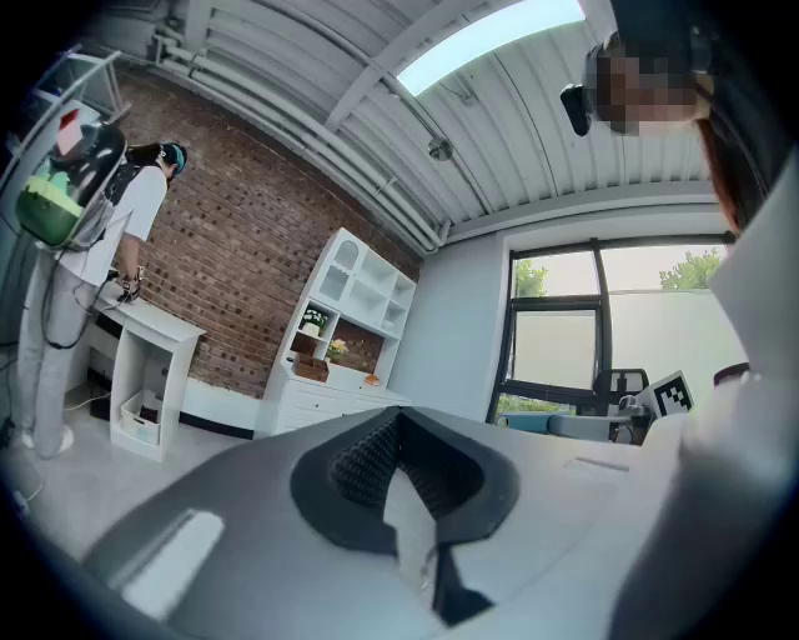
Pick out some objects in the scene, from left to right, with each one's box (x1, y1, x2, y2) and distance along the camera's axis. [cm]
- white cabinet: [255, 229, 416, 435], 153.1 cm
- potted plant: [300, 308, 327, 338], 137.8 cm
- potted plant: [326, 339, 348, 364], 149.0 cm

